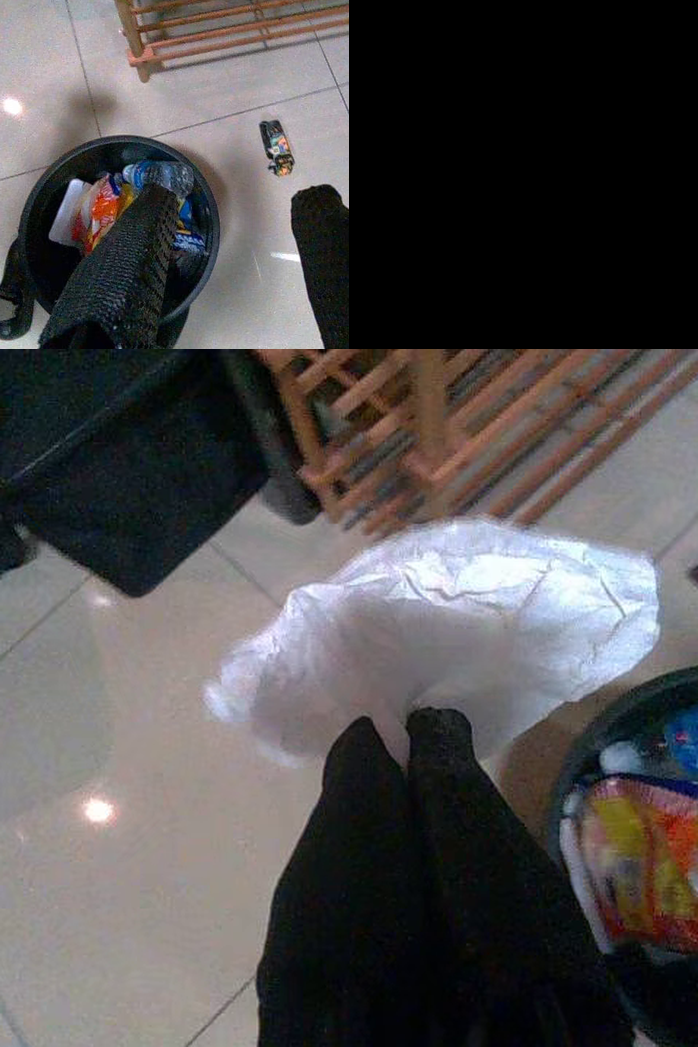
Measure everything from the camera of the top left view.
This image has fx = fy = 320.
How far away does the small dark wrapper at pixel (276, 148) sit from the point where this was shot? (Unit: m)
It's about 0.671 metres away.
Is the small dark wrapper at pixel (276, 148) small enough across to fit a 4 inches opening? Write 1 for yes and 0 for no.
1
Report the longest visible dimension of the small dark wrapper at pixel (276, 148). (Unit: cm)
I'd put the small dark wrapper at pixel (276, 148) at 12.0 centimetres.
